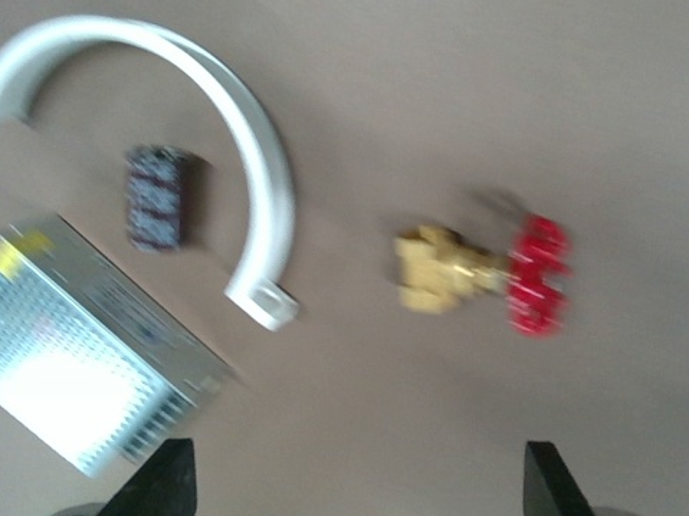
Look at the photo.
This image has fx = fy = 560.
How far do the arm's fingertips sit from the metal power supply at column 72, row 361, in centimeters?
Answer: That's about 20.8 cm.
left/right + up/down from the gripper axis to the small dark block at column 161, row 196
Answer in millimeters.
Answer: The gripper should go 101 mm left and 84 mm up.
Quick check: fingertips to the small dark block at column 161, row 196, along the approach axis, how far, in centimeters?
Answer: Around 10.8 cm to go.
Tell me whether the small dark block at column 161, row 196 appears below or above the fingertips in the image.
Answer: The small dark block at column 161, row 196 appears above the fingertips in the image.
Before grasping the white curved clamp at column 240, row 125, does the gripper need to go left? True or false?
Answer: True
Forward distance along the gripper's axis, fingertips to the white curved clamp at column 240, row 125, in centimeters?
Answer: The white curved clamp at column 240, row 125: 9.1 cm.
